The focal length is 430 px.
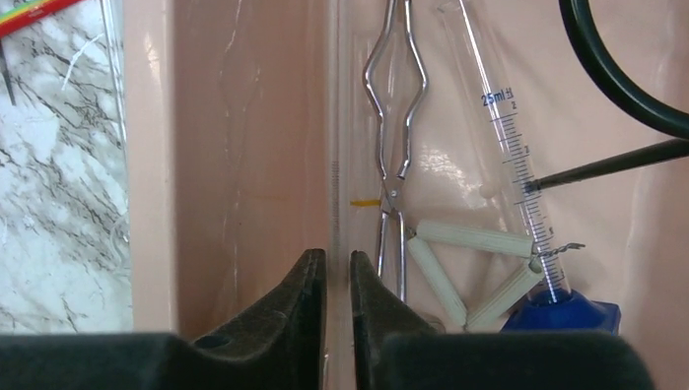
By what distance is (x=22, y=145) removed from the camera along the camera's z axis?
25.1 centimetres

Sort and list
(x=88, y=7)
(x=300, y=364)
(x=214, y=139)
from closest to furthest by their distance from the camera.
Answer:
(x=300, y=364)
(x=214, y=139)
(x=88, y=7)

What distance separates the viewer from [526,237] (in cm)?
19.2

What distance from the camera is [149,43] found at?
89mm

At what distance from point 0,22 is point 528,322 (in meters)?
0.32

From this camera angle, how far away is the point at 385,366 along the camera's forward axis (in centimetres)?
3.5

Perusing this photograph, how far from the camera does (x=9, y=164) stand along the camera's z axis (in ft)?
0.83

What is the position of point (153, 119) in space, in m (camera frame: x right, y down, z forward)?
(-0.040, -0.016, 0.090)

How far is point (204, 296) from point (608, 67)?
0.11 m

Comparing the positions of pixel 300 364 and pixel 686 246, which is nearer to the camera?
pixel 300 364

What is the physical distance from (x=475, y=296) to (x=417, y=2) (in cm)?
15.3

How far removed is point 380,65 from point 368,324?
0.16 metres

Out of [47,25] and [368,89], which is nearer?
[368,89]

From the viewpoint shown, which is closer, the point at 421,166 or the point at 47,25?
the point at 421,166

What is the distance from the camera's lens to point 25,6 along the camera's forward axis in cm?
23.4

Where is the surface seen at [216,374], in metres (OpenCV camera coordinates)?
(-0.013, 0.019, 0.044)

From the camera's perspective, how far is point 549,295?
0.20m

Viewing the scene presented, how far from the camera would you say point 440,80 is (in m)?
0.21

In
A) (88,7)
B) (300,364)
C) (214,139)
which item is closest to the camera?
(300,364)

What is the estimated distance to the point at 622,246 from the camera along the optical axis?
8.43 inches

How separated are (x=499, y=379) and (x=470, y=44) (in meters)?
0.20

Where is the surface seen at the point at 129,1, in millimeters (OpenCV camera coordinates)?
(-44, -39, 88)
